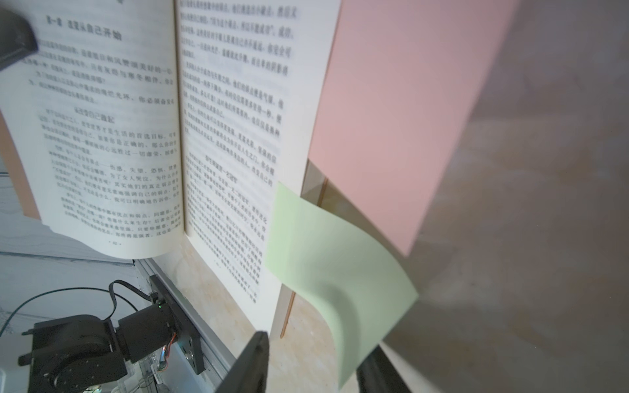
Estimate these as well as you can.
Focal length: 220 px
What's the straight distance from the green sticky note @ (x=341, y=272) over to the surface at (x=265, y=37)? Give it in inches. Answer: I get 3.6 inches.
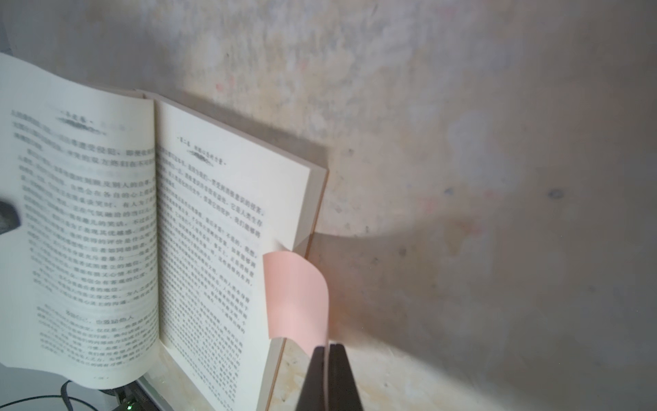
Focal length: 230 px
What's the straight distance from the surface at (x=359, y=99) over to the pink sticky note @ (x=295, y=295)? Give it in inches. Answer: I get 3.3 inches.
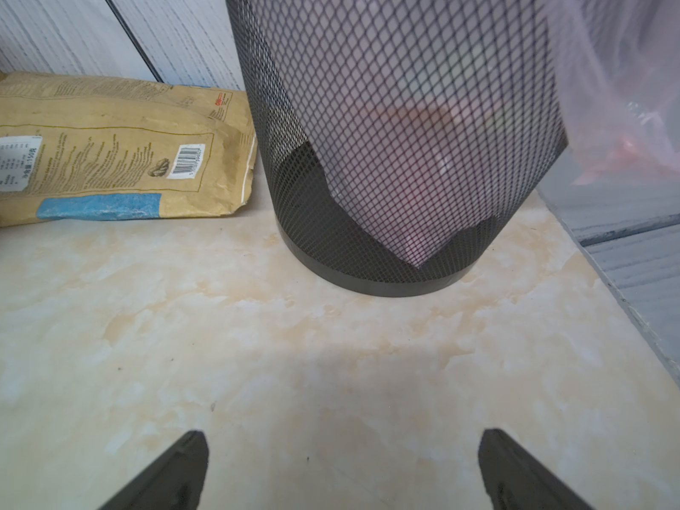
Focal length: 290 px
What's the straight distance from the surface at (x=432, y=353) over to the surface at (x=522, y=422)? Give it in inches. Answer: I get 2.2 inches.
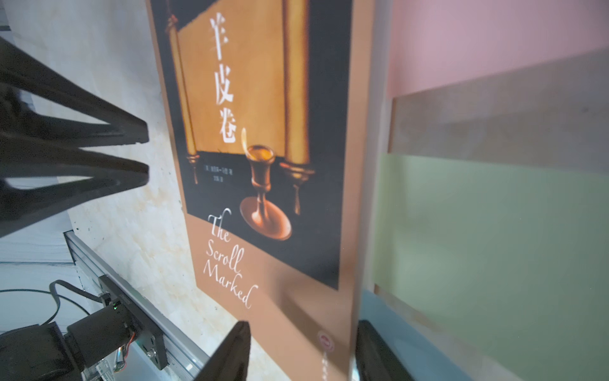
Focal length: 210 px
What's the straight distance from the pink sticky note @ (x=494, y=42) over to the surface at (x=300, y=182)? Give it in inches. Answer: I get 2.8 inches.
